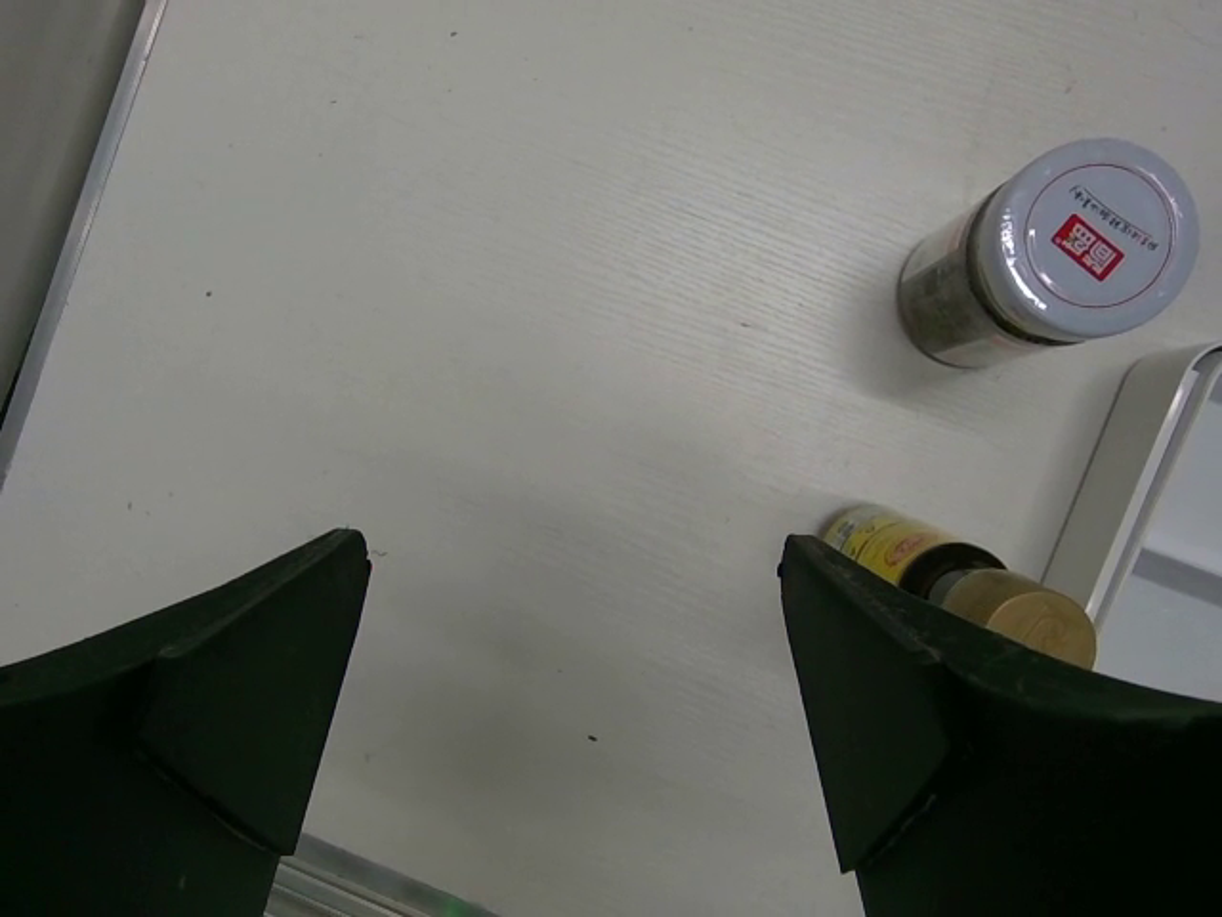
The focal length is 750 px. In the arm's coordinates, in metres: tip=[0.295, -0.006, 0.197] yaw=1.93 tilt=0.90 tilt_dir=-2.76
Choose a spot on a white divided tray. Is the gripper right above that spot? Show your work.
White divided tray: at (1152, 495)
Going straight down, the gripper lands at: (600, 508)
Gap right in the picture ≈ 0.208 m
Gap up in the picture ≈ 0.007 m
Picture right, in the arm's axes = (cos(yaw), sin(yaw)) = (cos(1.93), sin(1.93)) = (-0.352, 0.936)
Picture up, in the arm's axes = (-sin(yaw), cos(yaw)) = (-0.936, -0.352)
Move = gap right · picture right + gap up · picture up = 0.208 · (-0.352, 0.936) + 0.007 · (-0.936, -0.352) = (-0.080, 0.192) m
Target = tip + move = (0.295, -0.006) + (-0.080, 0.192) = (0.215, 0.186) m
Length of the move = √((-0.080)² + 0.192²) = 0.208 m
Lined up (within 0.02 m)? 0.208 ≥ 0.02, so no
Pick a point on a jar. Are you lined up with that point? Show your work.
Jar: at (1075, 253)
Going straight down, the gripper lands at: (600, 508)
Gap right in the picture ≈ 0.150 m
Gap up in the picture ≈ 0.084 m
Picture right, in the arm's axes = (cos(yaw), sin(yaw)) = (cos(1.93), sin(1.93)) = (-0.352, 0.936)
Picture up, in the arm's axes = (-sin(yaw), cos(yaw)) = (-0.936, -0.352)
Move = gap right · picture right + gap up · picture up = 0.150 · (-0.352, 0.936) + 0.084 · (-0.936, -0.352) = (-0.131, 0.111) m
Target = tip + move = (0.295, -0.006) + (-0.131, 0.111) = (0.164, 0.105) m
Length of the move = √((-0.131)² + 0.111²) = 0.172 m
Lined up (within 0.02 m)? 0.172 ≥ 0.02, so no
